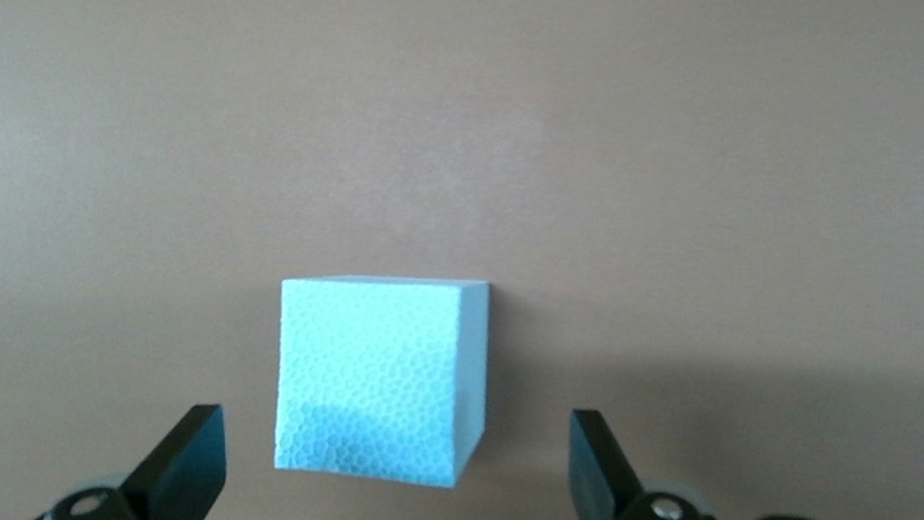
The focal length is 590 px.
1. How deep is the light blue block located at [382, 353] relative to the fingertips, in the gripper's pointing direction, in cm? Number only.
2.0
